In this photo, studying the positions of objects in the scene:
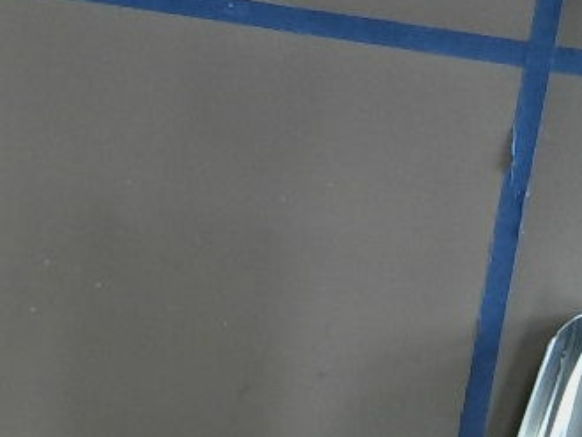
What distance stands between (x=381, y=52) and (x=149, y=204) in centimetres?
10.9

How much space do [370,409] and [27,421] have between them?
140 millimetres

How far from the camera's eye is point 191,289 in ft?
1.070

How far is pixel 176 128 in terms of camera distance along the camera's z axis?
12.88 inches

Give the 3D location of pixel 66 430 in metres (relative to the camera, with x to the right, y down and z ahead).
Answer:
(-0.091, 0.086, 0.328)

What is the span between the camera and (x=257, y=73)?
32.5cm

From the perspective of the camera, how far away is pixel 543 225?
0.318 meters

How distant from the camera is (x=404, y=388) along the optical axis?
0.321 m

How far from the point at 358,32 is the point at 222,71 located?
55mm

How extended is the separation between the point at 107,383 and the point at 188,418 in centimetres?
3.6

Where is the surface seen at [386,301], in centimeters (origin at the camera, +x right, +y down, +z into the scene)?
(3.8, 3.3, 32.2)

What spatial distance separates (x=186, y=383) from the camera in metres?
0.326

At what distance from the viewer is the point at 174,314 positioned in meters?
0.326

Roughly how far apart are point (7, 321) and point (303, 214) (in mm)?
128

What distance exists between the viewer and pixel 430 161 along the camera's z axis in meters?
0.321

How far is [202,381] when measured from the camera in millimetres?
325

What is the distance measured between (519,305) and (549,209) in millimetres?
39

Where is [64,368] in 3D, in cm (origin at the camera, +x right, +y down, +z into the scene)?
(-9.2, 6.1, 32.9)
